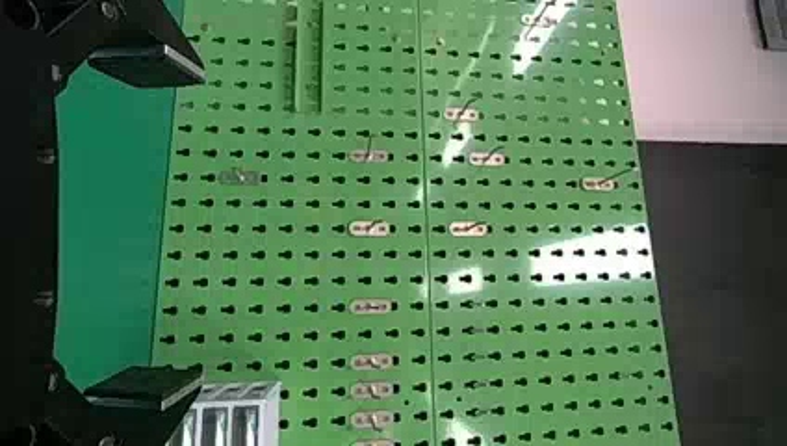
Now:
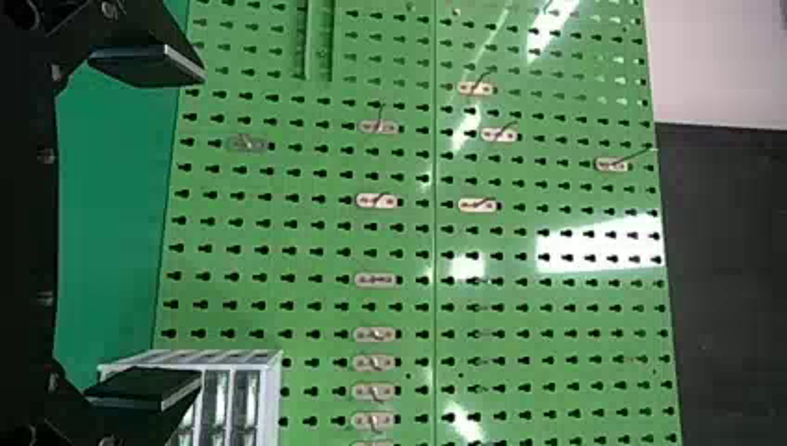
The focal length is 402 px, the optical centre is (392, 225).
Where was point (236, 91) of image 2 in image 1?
[228, 126]
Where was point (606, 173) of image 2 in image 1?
[592, 192]
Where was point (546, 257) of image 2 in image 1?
[538, 277]
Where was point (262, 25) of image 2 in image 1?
[252, 60]
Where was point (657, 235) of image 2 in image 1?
[646, 250]
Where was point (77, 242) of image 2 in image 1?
[73, 286]
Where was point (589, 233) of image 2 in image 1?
[579, 251]
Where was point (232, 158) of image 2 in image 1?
[226, 192]
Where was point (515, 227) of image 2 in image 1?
[506, 249]
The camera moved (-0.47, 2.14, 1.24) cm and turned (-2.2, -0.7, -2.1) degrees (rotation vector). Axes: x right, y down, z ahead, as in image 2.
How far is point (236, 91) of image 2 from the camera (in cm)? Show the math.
Same point in image 1: (228, 126)
Lens distortion: small
Corrected for the turn = (228, 126) rotated by (2.2, 0.7, 2.1) degrees = (236, 104)
Shift in y = 104 - 91 = 13 px
Pixels from centre = 104 - 225 = -121 px
Depth = (focal length * move down - pixels from centre * move ahead) / shift = (402 * 2.14 - (-121) * 1.24) / 13 = (860.28 - (-150.04)) / 13 = 1010.32 / 13 = 77.7 cm
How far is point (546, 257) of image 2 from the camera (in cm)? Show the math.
Same point in image 1: (538, 277)
Lens distortion: small
Corrected for the turn = (538, 277) rotated by (2.2, 0.7, 2.1) degrees = (541, 267)
Shift in y = 267 - 257 = 10 px
Pixels from centre = 267 - 225 = 42 px
Depth = (focal length * move down - pixels from centre * move ahead) / shift = (402 * 2.14 - 42 * 1.24) / 10 = (860.28 - 52.08) / 10 = 808.2 / 10 = 80.8 cm
